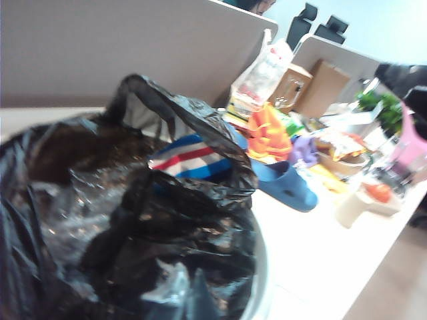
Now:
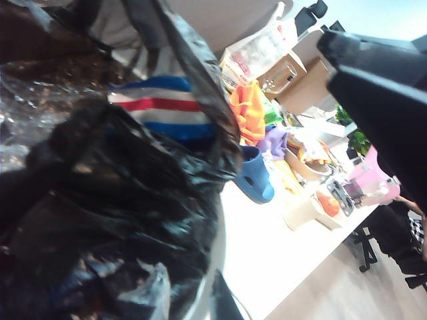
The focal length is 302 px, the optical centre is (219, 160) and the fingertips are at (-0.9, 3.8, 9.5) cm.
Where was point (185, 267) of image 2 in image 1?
[235, 268]
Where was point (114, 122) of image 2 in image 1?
[157, 180]
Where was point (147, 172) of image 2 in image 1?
[187, 206]
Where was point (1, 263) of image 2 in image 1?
[111, 290]
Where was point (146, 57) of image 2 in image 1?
[166, 125]
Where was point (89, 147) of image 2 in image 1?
[146, 201]
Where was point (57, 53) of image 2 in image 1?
[105, 145]
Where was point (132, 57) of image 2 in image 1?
[156, 129]
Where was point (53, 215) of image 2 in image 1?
[134, 252]
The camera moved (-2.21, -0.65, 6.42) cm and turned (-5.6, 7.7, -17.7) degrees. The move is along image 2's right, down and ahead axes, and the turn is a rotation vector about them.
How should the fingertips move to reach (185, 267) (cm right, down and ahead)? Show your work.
Same point in image 1: (235, 268)
Lens distortion: small
With the camera's turn undone = (235, 268) rotated by (5.6, -7.7, 17.7) degrees = (167, 231)
Shift in y = 231 - 267 = -36 px
Pixels from centre = 231 - 160 = 71 px
Depth = (focal length * move down - pixels from centre * move ahead) / shift = (302 * (-0.65) - 71 * 6.42) / (-36) = (-196.3 - 455.82) / (-36) = -652.12 / (-36) = 18.1 cm
Right of the camera = (x - centre x) * depth / focal length = (185 - 219) * 18.1 / 302 = -2.0 cm
Down from the camera = (y - centre y) * depth / focal length = (267 - 160) * 18.1 / 302 = 6.4 cm
Offset = (right, down, depth) - fingertips = (-2.0, 6.4, 18.1) - (-0.9, 3.8, 9.5) = (-1.1, 2.6, 8.6) cm
If I closed now, would that point be between the fingertips? no
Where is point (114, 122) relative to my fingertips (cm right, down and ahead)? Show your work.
Same point in image 1: (157, 180)
Lens distortion: small
With the camera's turn undone = (157, 180) rotated by (5.6, -7.7, 17.7) degrees = (115, 124)
Shift in y = 124 - 122 = 2 px, too small to triangulate
Depth ~ 13.1 cm
Right of the camera = (x - centre x) * depth / focal length = (114 - 219) * 13.1 / 302 = -4.6 cm
Down from the camera = (y - centre y) * depth / focal length = (122 - 160) * 13.1 / 302 = -1.6 cm
Offset = (right, down, depth) - fingertips = (-4.6, -1.6, 13.1) - (-0.9, 3.8, 9.5) = (-3.7, -5.4, 3.6) cm
If I closed now, would that point be between the fingertips? no
